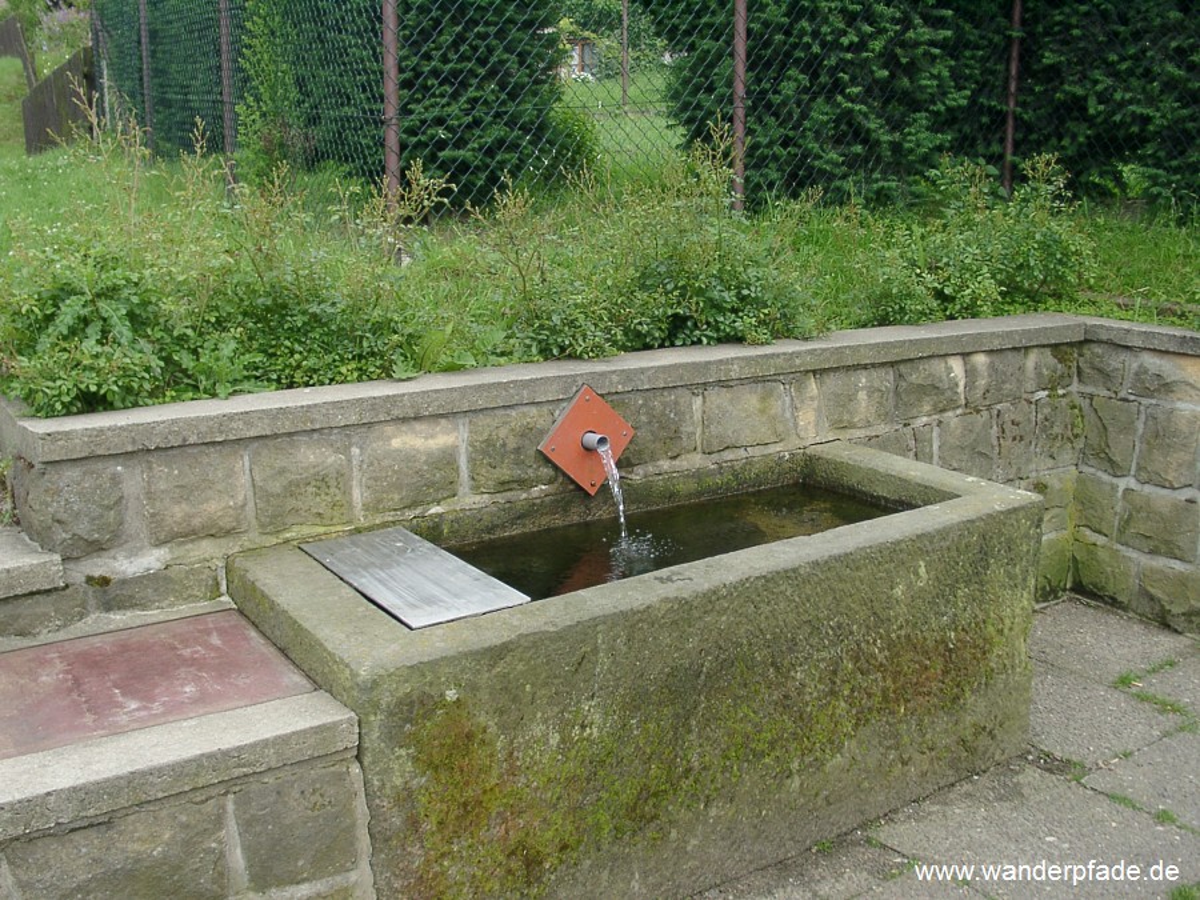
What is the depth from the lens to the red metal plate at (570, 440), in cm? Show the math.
Edges: (612, 407), (565, 474)
True size parallel to the image plane ≈ 24.8 cm
Apparent size = sqrt((612 - 565)^2 + (474 - 407)^2) = 82 px
Focal length ≈ 1180 px
Depth = focal length * true size / apparent size = 1180 * 24.8 / 82 = 356.9 cm
